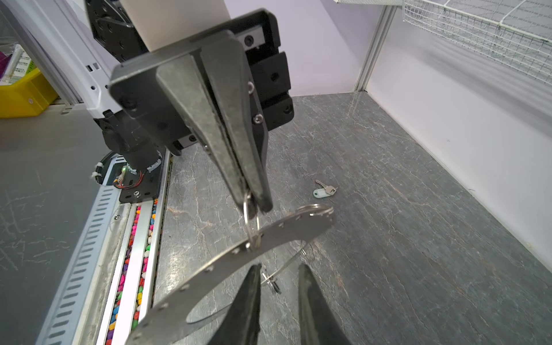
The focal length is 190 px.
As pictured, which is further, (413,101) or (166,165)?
(413,101)

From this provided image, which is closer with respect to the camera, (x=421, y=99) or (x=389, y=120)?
(x=421, y=99)

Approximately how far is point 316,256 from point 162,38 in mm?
358

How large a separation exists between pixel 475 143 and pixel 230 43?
648 millimetres

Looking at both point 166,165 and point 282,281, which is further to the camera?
point 166,165

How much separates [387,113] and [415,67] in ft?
0.49

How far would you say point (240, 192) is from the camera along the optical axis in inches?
3.03

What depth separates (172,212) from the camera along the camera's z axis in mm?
391

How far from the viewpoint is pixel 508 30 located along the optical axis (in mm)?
289

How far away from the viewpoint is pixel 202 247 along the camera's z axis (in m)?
0.35

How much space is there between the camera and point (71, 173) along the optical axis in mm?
431

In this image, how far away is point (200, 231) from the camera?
0.37 metres

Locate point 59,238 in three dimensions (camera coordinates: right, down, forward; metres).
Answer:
(-0.389, 0.121, 0.342)

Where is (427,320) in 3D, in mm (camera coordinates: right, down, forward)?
(233, 228, 304)

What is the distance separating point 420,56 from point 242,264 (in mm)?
768

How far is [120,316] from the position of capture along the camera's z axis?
0.28 meters

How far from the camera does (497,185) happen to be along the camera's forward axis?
1.494 ft
